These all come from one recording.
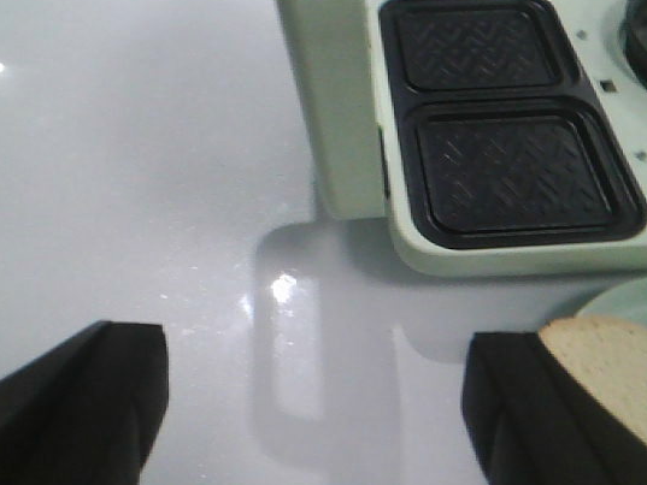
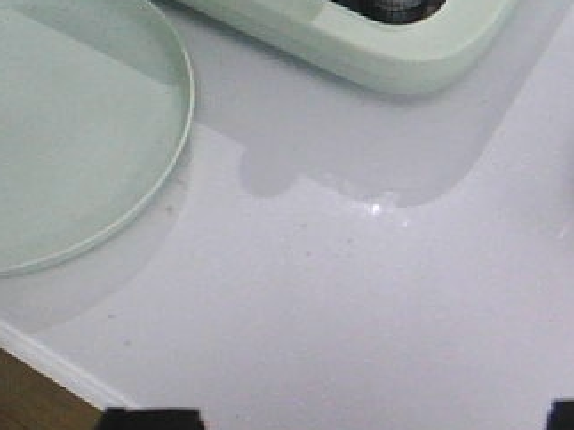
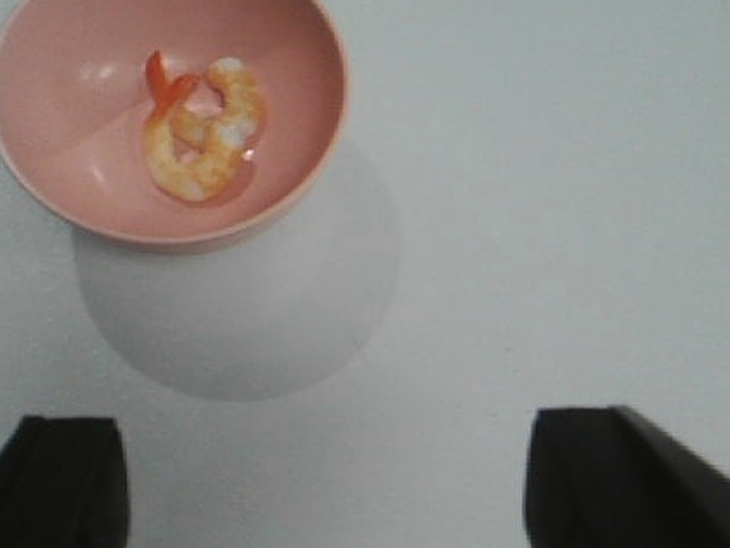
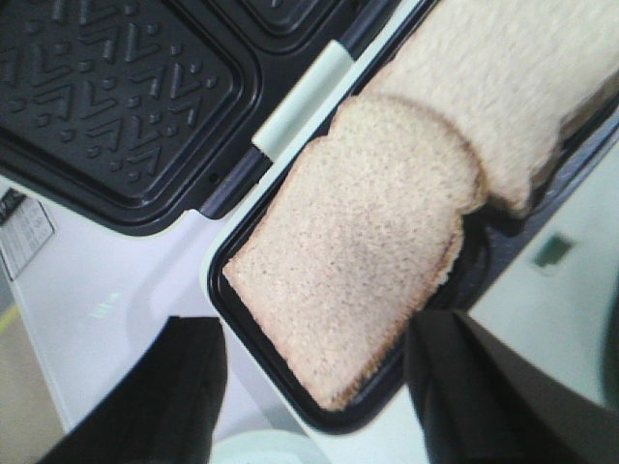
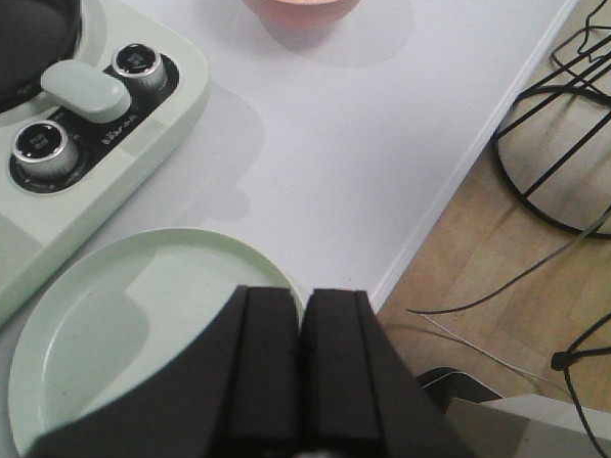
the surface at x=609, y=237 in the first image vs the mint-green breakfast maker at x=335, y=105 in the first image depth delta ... 10.2 centimeters
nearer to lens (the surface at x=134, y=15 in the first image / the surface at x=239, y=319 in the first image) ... The surface at x=239, y=319 in the first image
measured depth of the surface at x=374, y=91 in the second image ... 45.7 centimeters
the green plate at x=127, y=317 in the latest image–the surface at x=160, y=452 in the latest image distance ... 29.6 centimeters
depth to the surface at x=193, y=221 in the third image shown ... 34.7 centimeters
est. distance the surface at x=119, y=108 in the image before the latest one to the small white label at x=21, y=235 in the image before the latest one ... 34.1 centimeters
